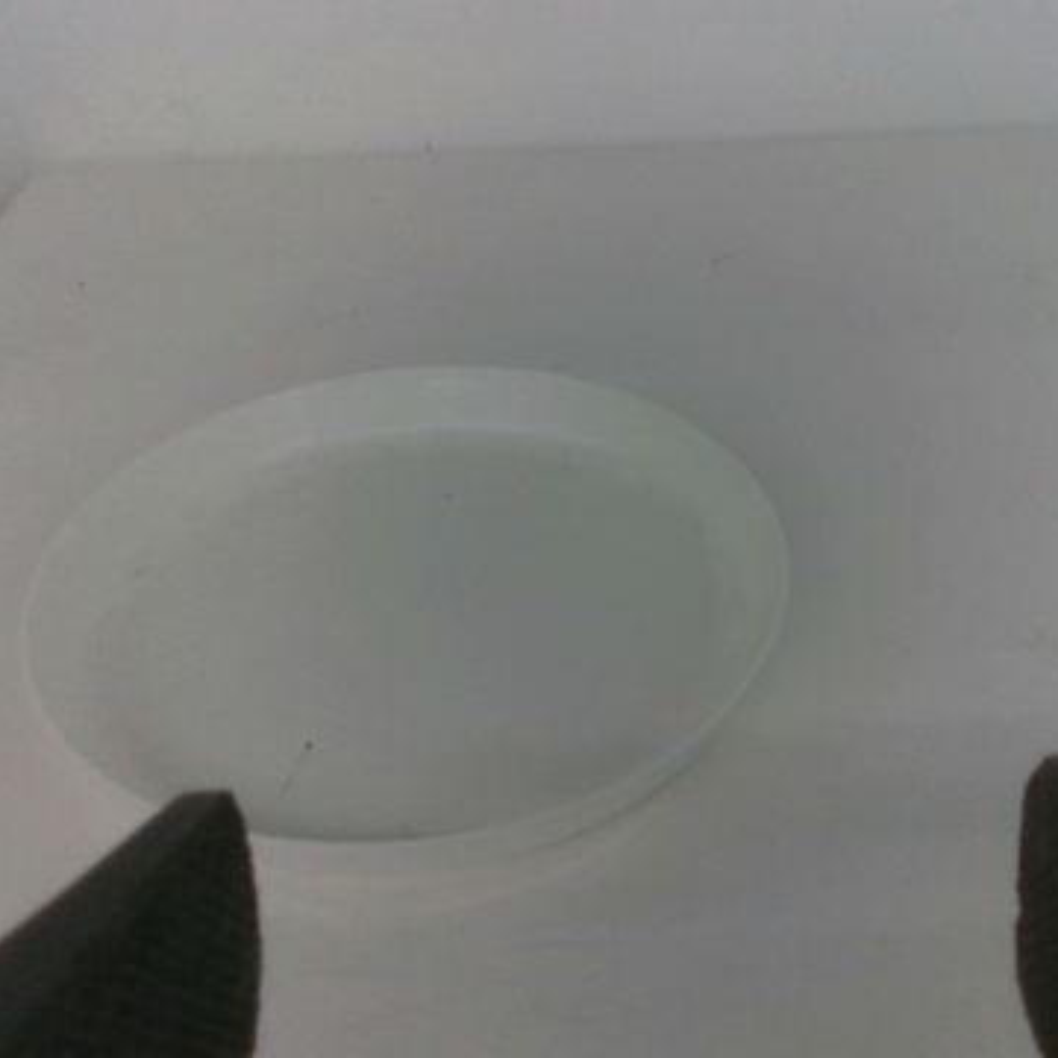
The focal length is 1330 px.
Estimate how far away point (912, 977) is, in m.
0.256
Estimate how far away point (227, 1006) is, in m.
0.110
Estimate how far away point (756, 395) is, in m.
0.434
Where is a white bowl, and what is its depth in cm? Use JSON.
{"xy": [415, 601], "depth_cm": 34.7}
